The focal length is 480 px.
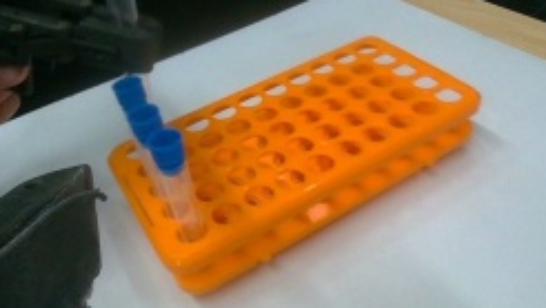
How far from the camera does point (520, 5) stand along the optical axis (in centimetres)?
145.9

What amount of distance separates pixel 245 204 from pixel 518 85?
0.278m

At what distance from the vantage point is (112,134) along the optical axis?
437 millimetres

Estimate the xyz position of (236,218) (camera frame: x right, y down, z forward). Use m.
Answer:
(-0.021, 0.038, 0.282)

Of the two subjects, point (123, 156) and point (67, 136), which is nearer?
point (123, 156)

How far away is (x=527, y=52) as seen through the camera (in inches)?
19.10

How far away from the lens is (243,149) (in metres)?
0.324

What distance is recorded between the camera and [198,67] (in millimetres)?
510

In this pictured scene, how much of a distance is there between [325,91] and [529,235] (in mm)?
171

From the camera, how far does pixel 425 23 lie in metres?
0.518

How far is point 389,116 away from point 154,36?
0.164 metres

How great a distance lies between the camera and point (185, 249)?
265 mm

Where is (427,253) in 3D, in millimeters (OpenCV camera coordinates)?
(96, 63, 300)

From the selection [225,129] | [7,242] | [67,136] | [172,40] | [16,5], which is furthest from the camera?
[172,40]

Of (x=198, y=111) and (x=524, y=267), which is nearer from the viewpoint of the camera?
(x=524, y=267)

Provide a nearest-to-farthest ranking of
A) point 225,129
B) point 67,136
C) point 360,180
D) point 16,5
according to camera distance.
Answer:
point 16,5, point 360,180, point 225,129, point 67,136

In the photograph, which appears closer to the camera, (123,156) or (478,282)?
(478,282)

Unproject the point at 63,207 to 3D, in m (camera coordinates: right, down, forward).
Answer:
(-0.032, 0.008, 0.074)

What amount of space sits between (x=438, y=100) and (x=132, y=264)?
238 millimetres

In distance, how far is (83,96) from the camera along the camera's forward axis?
49.1 cm

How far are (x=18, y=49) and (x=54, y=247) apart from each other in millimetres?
207

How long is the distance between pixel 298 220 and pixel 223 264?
0.179ft

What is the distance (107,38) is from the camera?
0.846 ft
